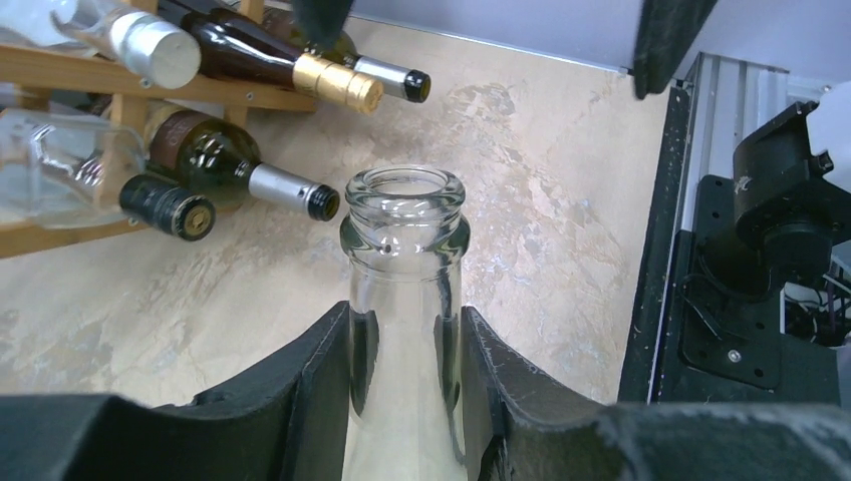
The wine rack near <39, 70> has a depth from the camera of 9.6 inches.
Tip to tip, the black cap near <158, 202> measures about 2.1 inches.
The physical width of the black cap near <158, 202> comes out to 1.0 inches.
